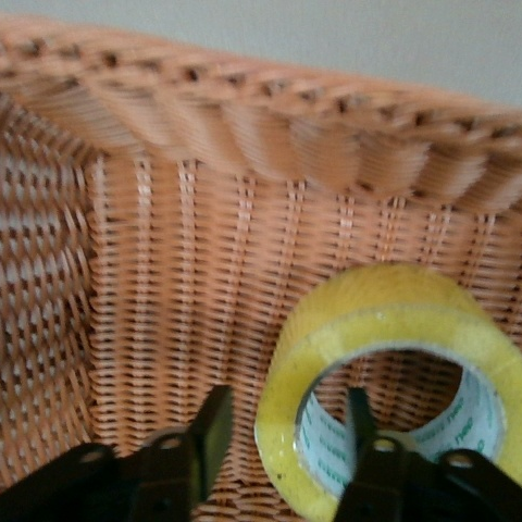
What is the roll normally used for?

Sealing boxes and sticking things together

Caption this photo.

Gripper reaching for yellowish tape in a wicker basket

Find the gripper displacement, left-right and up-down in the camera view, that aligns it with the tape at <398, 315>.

0.041 m to the right, 0.045 m up.

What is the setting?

It is the inside of a brown woven wicker basket.

